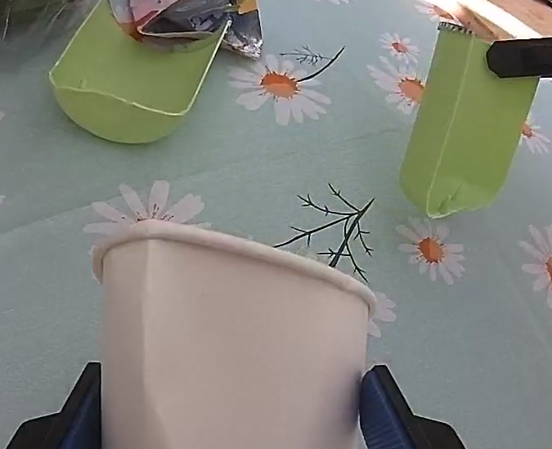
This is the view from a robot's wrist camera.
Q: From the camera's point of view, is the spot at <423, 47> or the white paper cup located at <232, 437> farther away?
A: That would be the spot at <423, 47>.
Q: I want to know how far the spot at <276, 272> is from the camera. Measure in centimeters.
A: It's roughly 10.1 cm from the lens.
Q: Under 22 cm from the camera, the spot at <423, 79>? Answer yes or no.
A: no
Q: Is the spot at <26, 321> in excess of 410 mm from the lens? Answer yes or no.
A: no
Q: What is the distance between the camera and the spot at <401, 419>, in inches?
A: Close to 3.7 in.
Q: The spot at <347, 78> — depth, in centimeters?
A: 31.8 cm.
